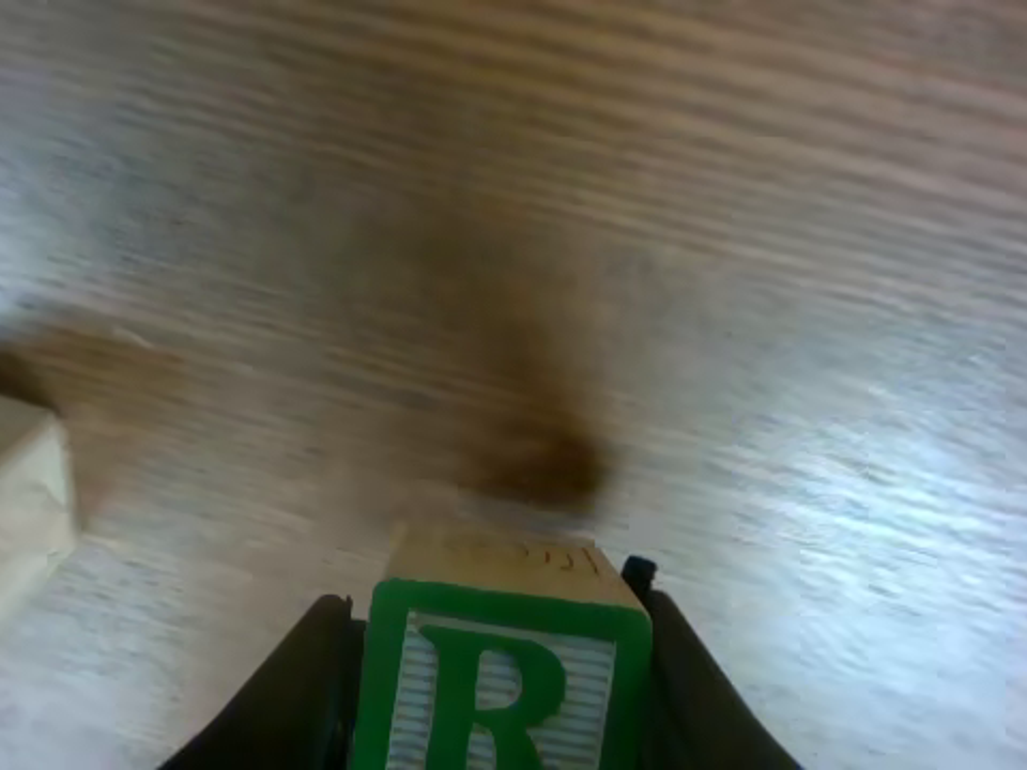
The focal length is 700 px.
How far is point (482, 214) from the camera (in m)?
0.09
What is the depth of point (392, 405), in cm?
10.3
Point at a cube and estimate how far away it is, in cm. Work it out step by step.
Location: (508, 651)
Edge pixels: (367, 643), (649, 666)
Apparent span = sqrt((649 - 367)^2 + (666 - 643)^2) = 283 px
Real span: about 3.0 cm
Distance from the camera = focal length * real span / apparent span = 700 * 3.0 / 283 = 7.4 cm
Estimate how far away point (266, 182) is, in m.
0.09
